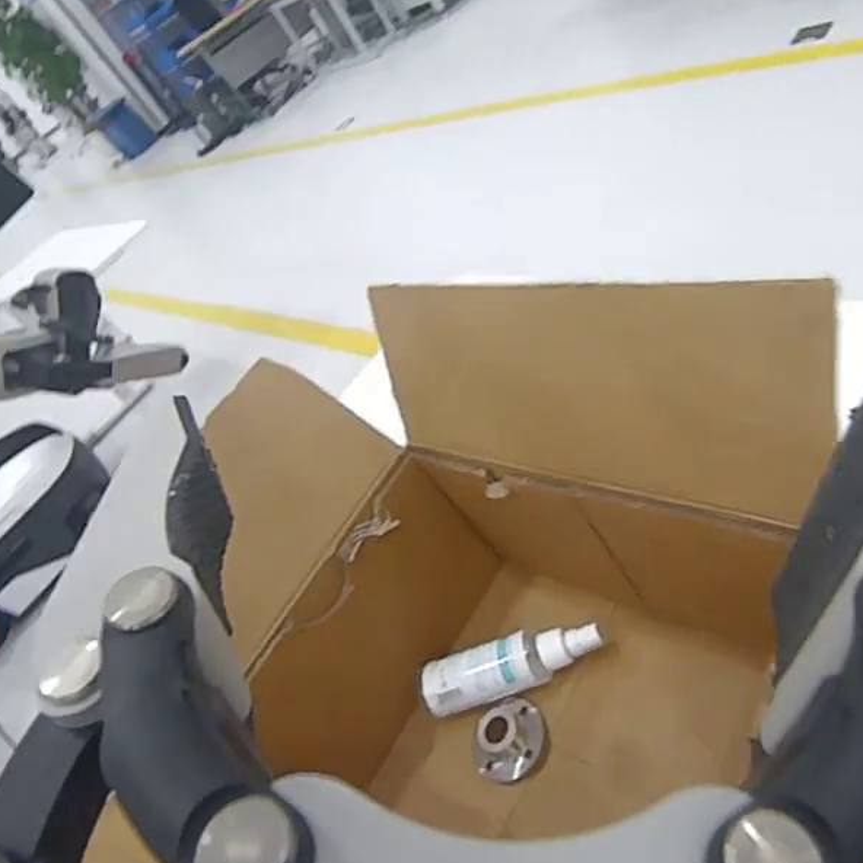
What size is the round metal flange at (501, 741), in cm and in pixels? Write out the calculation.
Real size ≈ 4.9 cm
Edges: (474, 741), (547, 741)
Apparent size = 547 - 474 = 73 px
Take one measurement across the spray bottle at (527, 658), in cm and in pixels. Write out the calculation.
Real size ≈ 13.7 cm
Edges: (421, 696), (600, 633)
Apparent size = sqrt((600 - 421)^2 + (696 - 633)^2) = 190 px
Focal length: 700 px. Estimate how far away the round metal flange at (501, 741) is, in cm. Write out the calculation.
Distance = focal length * real size / apparent size = 700 * 4.9 / 73 = 47.0 cm
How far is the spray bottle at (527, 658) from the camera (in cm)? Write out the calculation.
Distance = focal length * real size / apparent size = 700 * 13.7 / 190 = 50.5 cm
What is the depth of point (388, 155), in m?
3.28
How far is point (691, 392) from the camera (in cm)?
31.2
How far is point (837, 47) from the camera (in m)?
2.21
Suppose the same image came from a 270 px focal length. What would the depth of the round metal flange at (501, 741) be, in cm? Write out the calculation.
Distance = focal length * real size / apparent size = 270 * 4.9 / 73 = 18.1 cm
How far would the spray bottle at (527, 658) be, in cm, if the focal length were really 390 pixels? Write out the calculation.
Distance = focal length * real size / apparent size = 390 * 13.7 / 190 = 28.1 cm
